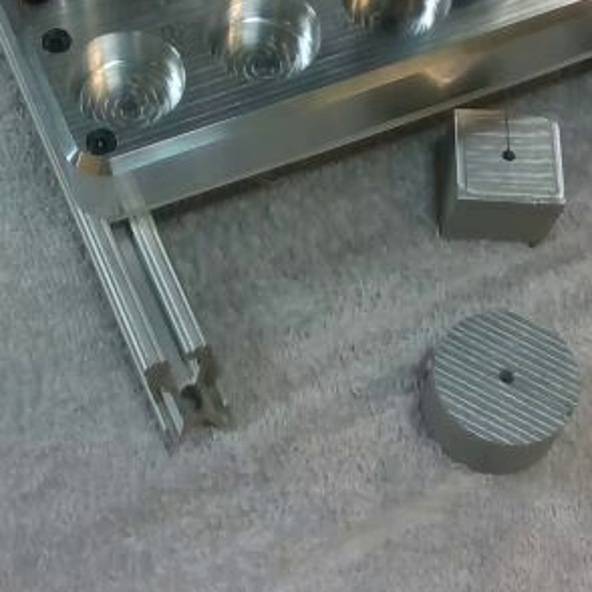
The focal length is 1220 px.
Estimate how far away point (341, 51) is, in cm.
43.4
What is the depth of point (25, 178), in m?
0.472
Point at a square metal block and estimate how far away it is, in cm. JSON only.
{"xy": [502, 160], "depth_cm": 44.6}
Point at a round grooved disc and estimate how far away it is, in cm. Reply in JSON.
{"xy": [502, 385], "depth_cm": 40.8}
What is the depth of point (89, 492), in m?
0.417
